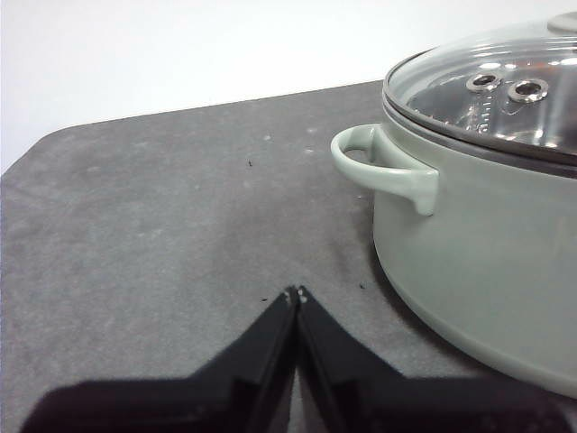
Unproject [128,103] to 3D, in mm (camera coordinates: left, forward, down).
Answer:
(293, 724, -200)

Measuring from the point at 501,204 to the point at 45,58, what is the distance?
2.450 feet

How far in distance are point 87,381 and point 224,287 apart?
0.109 m

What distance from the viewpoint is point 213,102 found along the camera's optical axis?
0.740 meters

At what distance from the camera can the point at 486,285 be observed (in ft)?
0.635

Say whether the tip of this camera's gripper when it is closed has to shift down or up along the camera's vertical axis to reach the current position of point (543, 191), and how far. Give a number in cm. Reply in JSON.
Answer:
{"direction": "up", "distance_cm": 3.7}

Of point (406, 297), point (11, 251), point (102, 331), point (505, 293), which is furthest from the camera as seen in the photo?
point (11, 251)

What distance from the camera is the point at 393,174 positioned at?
0.197m

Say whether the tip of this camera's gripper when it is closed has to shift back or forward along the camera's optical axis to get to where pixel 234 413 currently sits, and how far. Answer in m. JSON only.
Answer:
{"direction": "back", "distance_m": 0.078}

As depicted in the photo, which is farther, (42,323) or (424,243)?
(42,323)

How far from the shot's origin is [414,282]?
236 millimetres

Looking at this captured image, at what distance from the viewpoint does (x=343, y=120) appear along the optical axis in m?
0.596

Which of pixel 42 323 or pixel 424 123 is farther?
pixel 42 323

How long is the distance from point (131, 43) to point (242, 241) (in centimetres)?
48.5

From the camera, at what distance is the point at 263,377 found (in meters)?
0.079

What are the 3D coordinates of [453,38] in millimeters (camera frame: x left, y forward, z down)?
(-283, 734, -319)

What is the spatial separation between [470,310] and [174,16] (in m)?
0.650

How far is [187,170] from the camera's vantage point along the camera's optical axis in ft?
1.681

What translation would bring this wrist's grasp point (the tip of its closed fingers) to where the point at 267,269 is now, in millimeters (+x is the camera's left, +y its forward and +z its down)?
(23, 203, 16)

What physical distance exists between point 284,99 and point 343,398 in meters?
0.686

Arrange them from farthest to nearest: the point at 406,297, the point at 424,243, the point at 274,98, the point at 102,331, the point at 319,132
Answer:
the point at 274,98 > the point at 319,132 > the point at 102,331 > the point at 406,297 > the point at 424,243

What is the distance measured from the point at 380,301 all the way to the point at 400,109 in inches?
5.47

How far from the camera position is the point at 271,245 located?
36.1cm

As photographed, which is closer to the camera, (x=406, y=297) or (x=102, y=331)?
(x=406, y=297)

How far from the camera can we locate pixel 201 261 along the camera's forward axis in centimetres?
35.4

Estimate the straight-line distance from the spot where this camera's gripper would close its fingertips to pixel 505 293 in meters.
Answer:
0.111

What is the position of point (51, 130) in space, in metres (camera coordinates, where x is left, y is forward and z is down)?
(0.432, 0.731, -0.154)
